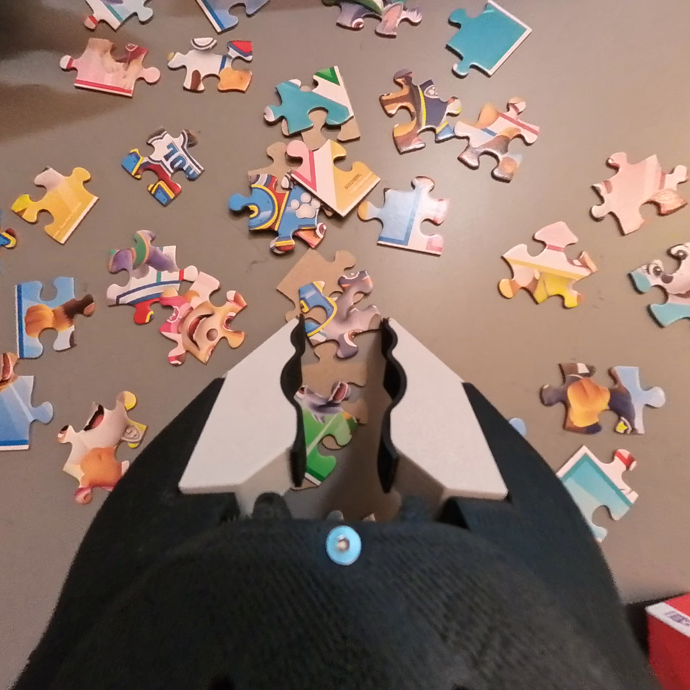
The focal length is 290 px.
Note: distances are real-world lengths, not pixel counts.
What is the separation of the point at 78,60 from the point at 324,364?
243 millimetres

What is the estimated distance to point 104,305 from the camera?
0.163 meters

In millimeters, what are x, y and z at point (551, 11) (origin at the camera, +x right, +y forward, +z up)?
(124, 174, 200)

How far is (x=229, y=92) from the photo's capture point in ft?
0.575

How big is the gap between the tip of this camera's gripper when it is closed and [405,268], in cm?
4.4

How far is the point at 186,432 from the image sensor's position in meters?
0.075

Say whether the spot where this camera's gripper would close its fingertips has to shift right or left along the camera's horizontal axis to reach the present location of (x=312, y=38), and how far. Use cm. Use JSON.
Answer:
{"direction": "left", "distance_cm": 2.0}

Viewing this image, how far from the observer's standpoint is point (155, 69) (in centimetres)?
17.7

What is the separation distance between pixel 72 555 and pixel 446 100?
319 millimetres

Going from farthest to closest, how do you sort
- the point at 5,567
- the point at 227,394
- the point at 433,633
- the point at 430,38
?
the point at 430,38 > the point at 5,567 > the point at 227,394 > the point at 433,633

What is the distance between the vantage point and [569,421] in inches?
5.77

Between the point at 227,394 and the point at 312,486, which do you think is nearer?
the point at 227,394

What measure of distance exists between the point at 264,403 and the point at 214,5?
0.835 feet

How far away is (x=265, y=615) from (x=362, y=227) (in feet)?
0.532

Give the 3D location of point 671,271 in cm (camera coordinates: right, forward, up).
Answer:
(17.4, 15.5, 3.9)

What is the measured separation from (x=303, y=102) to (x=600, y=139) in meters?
0.171

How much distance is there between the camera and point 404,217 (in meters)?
0.161

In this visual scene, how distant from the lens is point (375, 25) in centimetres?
17.7

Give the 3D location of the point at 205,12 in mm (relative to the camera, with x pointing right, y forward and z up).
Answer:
(-87, 180, 207)

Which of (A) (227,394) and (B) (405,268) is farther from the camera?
(B) (405,268)

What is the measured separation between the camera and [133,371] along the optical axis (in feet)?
0.518

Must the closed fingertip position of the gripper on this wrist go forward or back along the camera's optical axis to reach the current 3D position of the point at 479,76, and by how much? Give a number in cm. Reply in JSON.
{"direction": "forward", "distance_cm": 1.9}

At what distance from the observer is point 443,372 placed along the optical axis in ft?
0.315

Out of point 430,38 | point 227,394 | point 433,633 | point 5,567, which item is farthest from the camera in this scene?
point 430,38

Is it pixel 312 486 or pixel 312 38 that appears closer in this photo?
pixel 312 486

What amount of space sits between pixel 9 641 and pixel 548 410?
0.292m

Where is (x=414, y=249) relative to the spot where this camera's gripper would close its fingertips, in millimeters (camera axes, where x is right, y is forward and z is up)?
(38, 6, 38)
